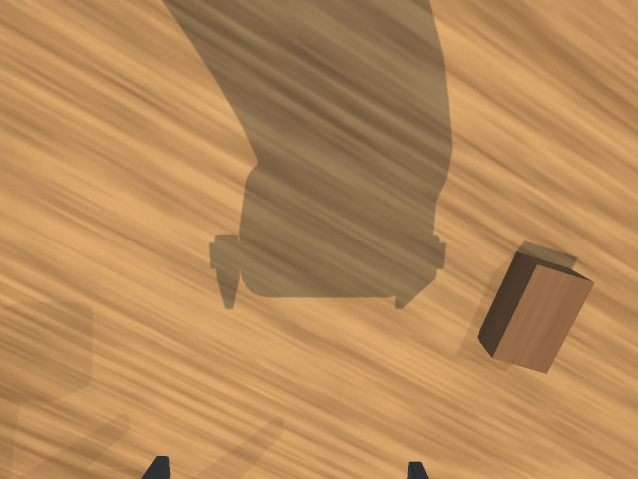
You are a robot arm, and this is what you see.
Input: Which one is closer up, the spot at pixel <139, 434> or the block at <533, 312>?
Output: the block at <533, 312>
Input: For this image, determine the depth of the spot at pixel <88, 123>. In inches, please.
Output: The spot at pixel <88, 123> sits about 7.1 in away.
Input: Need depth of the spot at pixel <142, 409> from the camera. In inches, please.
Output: Estimated at 8.7 in.
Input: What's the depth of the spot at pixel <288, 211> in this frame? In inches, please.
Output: It's 7.6 in away.
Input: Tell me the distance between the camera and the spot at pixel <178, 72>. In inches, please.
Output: 6.9 in or so.
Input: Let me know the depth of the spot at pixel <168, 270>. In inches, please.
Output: That's 7.9 in.
